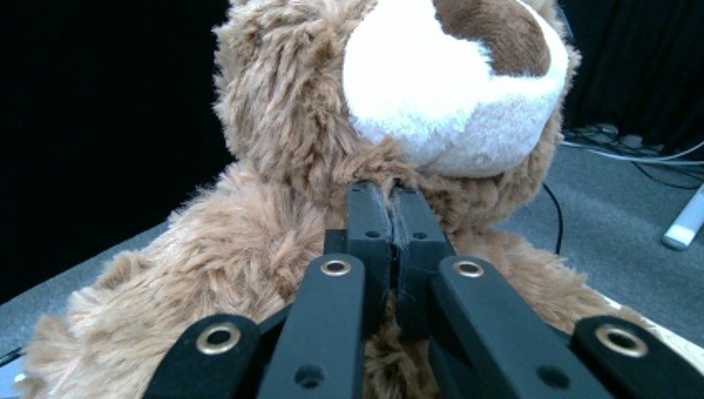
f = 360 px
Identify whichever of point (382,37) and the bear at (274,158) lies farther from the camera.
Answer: The bear at (274,158).
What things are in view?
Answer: A brown stuffed animal with a white muzzle, a dark gripper, some cables, a white tube-like object, a grey floor and a black backdrop are in view.
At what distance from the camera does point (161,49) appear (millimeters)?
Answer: Roughly 1004 mm.
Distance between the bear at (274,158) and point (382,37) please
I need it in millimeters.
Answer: Roughly 55 mm.
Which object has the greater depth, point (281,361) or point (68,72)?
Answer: Point (68,72).
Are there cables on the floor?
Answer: Yes, a few cables lie on the floor at the right.
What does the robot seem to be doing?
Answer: It seems to be reaching for or grasping a plush toy with its gripper.
